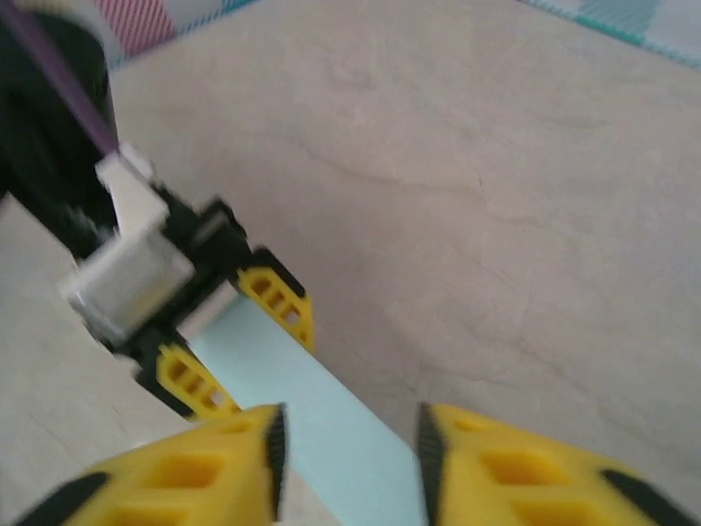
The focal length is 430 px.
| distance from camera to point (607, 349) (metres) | 0.287 |
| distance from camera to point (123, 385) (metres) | 0.335 |
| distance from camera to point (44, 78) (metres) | 0.176 |
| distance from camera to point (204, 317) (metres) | 0.237 |
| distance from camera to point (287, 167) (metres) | 0.442 |
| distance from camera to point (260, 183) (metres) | 0.435 |
